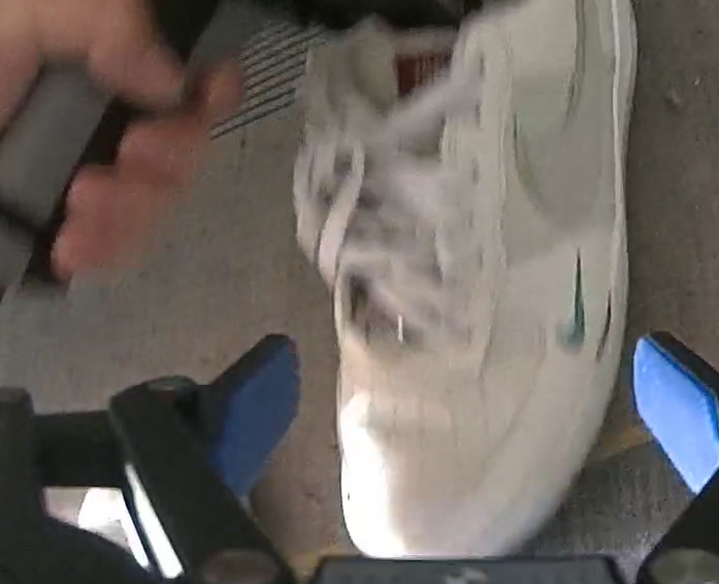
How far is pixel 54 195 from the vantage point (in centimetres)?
19.4

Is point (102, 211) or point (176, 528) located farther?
point (102, 211)

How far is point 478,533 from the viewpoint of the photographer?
0.855 feet

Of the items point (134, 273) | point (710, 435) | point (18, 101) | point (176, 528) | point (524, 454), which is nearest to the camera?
point (176, 528)

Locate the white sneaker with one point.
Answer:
[485, 249]

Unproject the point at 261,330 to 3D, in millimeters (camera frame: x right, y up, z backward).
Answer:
(-54, -22, -422)

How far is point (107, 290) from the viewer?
529 mm

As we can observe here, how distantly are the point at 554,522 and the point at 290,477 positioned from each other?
0.464ft

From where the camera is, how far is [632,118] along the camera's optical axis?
1.044 feet

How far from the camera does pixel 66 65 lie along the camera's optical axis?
0.604 ft

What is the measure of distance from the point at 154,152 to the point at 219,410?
0.12m

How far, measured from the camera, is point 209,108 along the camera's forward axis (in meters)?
0.21

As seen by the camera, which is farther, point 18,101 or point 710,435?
point 18,101

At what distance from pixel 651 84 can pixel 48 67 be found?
0.827 ft

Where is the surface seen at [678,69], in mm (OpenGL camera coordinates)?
(140, 97, -310)

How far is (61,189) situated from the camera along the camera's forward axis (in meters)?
0.19

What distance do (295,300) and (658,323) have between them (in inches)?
7.74

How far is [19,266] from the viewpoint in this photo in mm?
196
